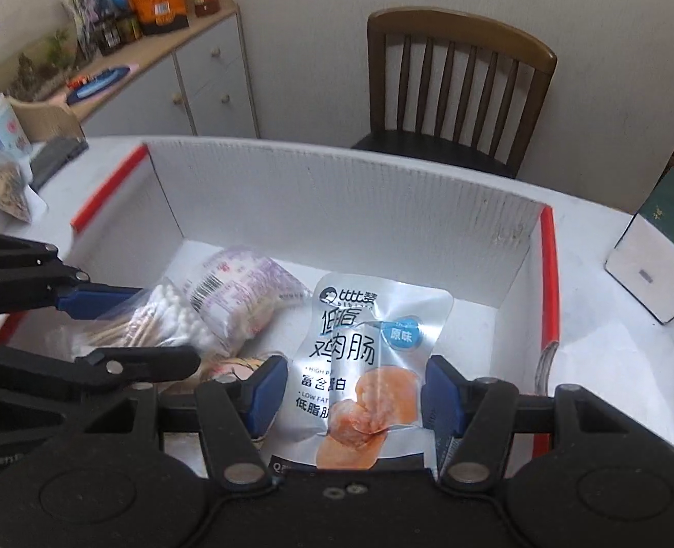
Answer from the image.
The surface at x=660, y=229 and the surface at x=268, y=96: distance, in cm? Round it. Looks like 107 centimetres.
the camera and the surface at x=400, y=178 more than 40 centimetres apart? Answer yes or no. no
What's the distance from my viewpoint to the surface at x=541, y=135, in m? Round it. Around 0.91 metres.
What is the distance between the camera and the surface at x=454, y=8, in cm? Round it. That's 72 centimetres.
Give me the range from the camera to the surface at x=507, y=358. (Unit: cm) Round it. Roughly 20 centimetres from the viewpoint.
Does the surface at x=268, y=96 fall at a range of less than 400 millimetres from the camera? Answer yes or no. no
